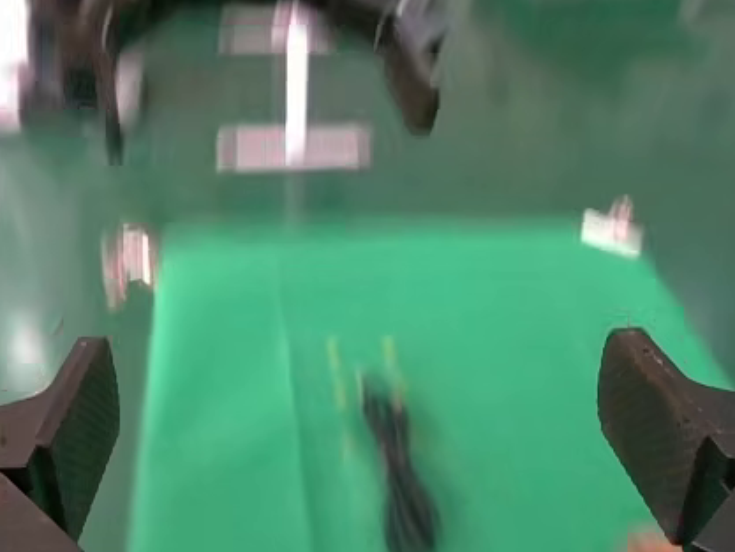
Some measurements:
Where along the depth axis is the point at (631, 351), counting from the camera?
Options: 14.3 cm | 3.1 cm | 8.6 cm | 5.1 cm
14.3 cm
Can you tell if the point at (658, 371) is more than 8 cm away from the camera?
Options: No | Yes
Yes
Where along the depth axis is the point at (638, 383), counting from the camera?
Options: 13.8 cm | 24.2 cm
13.8 cm
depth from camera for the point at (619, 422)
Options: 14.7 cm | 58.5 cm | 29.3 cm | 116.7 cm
14.7 cm
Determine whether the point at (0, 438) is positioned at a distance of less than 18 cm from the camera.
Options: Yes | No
Yes
